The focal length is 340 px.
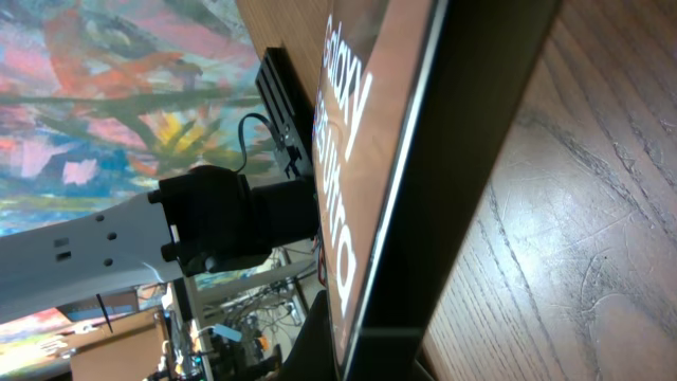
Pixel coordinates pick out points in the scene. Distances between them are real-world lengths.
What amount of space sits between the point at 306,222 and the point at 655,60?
10.54 inches

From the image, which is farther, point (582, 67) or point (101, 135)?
point (101, 135)

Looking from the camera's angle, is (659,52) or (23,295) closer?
(659,52)

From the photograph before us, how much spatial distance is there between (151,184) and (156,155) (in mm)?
209

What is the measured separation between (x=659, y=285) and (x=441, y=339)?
161 millimetres

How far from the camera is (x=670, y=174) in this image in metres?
0.15

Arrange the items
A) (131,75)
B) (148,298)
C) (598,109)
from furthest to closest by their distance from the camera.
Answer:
(148,298)
(131,75)
(598,109)

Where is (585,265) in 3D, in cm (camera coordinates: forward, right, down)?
(18.2, 13.4, 4.1)

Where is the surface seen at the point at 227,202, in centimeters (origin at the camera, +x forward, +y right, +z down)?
(28.6, -8.9, 1.1)

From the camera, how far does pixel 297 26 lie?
0.38m

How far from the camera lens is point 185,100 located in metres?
0.99

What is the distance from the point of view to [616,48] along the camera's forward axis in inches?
6.12

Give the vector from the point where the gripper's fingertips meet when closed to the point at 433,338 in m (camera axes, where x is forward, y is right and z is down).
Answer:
(0.195, 0.083, 0.092)

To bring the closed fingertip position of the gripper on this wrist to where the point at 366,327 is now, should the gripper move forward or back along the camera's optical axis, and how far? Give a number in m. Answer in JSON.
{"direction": "back", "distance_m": 0.042}

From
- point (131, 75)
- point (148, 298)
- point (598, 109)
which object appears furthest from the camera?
point (148, 298)

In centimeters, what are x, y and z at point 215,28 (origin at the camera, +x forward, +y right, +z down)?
(81.4, -28.7, -38.4)

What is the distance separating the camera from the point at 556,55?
0.18 m

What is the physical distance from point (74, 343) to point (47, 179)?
10.257 feet

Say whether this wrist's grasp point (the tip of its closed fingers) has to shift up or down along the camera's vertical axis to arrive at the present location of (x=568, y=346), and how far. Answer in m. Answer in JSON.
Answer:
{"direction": "down", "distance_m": 0.057}

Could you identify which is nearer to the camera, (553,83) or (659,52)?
(659,52)

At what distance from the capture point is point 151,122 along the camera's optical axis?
101.6 cm

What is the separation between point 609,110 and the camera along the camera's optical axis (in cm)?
16.2

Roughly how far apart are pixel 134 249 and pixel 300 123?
20.3cm

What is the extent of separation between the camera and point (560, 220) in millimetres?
189

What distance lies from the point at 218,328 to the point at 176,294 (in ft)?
0.72

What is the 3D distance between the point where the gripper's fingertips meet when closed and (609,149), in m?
0.16

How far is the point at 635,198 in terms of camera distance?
0.521 feet
